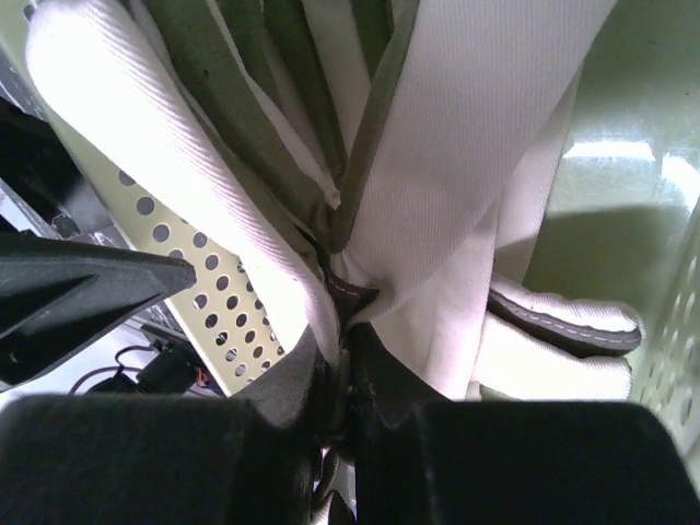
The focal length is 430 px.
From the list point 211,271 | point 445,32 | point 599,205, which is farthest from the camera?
point 211,271

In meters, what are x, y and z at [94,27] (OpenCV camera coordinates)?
(-0.051, -0.048, 0.084)

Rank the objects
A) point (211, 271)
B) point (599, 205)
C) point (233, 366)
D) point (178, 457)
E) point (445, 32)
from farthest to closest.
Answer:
point (233, 366) → point (211, 271) → point (599, 205) → point (445, 32) → point (178, 457)

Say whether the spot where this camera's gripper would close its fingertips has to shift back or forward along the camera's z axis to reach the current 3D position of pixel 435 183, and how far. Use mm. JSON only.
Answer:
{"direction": "back", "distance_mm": 39}

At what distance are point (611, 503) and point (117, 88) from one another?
106 mm

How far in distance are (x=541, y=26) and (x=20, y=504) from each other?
11.0 cm

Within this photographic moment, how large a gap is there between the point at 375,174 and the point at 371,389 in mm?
56

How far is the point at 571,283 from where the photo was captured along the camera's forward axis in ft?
0.565

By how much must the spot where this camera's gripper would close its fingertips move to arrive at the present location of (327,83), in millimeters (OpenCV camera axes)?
(-6, -84, 0)

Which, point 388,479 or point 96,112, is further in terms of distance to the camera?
point 96,112

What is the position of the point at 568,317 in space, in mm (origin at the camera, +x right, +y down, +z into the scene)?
(71, 17, 140)

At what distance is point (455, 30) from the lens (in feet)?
0.304

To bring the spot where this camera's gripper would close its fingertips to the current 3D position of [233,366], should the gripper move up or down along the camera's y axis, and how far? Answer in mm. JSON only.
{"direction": "down", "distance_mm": 41}

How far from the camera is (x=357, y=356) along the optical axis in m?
0.106

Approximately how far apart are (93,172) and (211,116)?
0.094 m

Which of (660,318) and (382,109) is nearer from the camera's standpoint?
(382,109)

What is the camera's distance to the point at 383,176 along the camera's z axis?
112 mm

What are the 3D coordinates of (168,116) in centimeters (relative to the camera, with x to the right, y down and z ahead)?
(-3.8, -3.2, 9.0)

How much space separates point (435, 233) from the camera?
115 millimetres

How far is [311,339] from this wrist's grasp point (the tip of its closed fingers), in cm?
3.6

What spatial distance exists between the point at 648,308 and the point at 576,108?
0.082 metres

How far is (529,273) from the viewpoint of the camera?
179mm

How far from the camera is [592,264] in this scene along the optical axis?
0.162 metres

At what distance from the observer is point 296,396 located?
77mm

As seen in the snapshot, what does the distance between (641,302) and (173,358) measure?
0.550m

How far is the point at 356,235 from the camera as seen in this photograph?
0.117 metres

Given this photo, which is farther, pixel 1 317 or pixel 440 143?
pixel 1 317
